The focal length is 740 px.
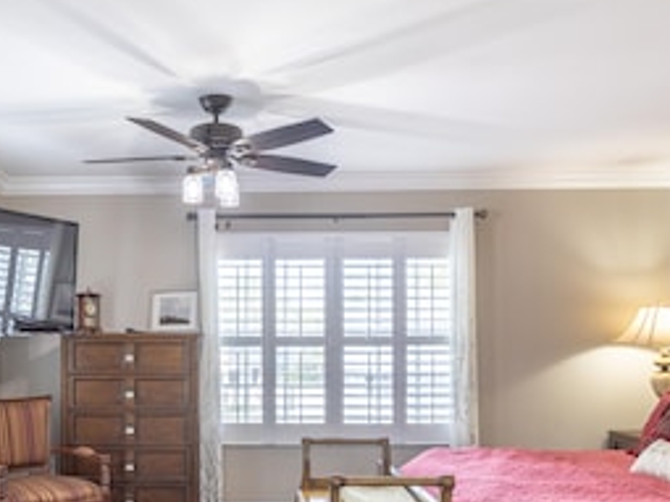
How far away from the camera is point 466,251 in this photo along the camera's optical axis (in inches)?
219

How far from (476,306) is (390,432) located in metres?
1.12

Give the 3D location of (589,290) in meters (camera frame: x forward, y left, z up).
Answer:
(5.77, -1.82, -0.33)

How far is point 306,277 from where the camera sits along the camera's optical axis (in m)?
5.57

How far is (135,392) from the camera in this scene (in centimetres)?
483

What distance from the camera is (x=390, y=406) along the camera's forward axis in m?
5.52

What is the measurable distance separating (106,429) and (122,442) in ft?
0.46

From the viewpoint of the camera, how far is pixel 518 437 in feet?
18.2

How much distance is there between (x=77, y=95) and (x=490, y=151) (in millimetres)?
2714

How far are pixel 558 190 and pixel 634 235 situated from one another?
64 centimetres

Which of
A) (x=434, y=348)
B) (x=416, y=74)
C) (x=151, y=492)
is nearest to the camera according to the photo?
(x=416, y=74)

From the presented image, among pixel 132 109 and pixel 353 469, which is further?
pixel 353 469

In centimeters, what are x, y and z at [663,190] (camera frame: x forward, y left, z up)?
(591, -232, 38)

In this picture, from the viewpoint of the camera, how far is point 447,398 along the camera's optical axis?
555 cm

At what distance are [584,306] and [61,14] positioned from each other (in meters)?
4.30

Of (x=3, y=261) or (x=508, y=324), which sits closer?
(x=3, y=261)

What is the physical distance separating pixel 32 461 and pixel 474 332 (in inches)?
127

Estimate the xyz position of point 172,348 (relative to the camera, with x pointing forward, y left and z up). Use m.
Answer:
(4.92, 1.13, -0.68)

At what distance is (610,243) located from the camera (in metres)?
5.83

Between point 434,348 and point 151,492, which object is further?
point 434,348

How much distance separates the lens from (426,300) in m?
5.65

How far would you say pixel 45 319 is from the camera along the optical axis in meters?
4.68

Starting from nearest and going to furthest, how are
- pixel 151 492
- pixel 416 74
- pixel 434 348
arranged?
pixel 416 74
pixel 151 492
pixel 434 348
